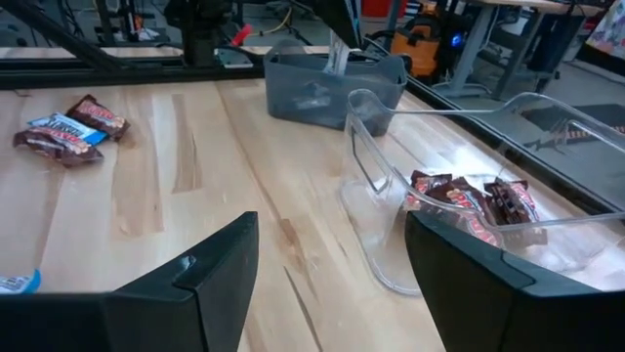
How big a vertical shift, in the end effector's frame, aims the gripper at the grey bin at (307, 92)? -> 0.6 cm up in the tool frame.
How far laterally do the gripper fingers have to travel to be aligned with the grey bin? -> 1.7 cm to the left, roughly.
Would the grey bin remain out ahead of the end effector after it moves 20 cm forward? -> Yes.
